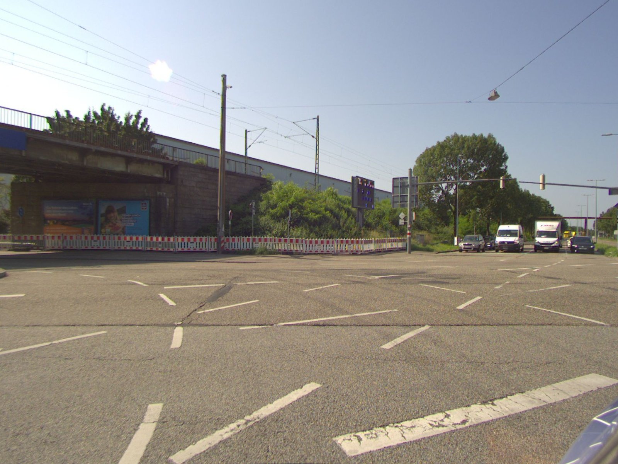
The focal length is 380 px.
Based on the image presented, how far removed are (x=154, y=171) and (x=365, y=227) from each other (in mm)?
20108

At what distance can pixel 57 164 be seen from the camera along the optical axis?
76.9 feet

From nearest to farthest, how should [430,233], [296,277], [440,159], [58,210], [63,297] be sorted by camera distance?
[63,297], [296,277], [58,210], [440,159], [430,233]

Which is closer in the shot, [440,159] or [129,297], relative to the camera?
[129,297]

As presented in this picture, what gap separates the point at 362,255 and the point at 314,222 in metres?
5.95

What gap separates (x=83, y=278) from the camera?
35.5 feet

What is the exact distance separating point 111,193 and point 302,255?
14.4m

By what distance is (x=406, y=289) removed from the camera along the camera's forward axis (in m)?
8.96

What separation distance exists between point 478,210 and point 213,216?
136 ft

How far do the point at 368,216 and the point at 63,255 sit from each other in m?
26.4

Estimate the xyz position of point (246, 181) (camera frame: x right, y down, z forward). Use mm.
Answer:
(-5516, -4320, 33604)

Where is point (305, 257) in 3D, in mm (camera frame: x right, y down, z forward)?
(-201, 1489, 23445)

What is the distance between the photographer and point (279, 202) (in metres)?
30.2

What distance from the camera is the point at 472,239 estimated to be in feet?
115

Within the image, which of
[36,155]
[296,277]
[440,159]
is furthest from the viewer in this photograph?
[440,159]

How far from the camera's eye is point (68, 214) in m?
26.7

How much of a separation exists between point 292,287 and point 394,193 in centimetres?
2346

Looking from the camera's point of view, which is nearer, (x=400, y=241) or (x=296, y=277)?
(x=296, y=277)

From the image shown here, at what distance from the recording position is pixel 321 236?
29.0 metres

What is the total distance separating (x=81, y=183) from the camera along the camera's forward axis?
88.0 feet

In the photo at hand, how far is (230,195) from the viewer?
32026mm

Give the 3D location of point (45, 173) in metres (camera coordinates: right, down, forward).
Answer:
(-18.59, -3.99, 26.49)

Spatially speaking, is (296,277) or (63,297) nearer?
(63,297)
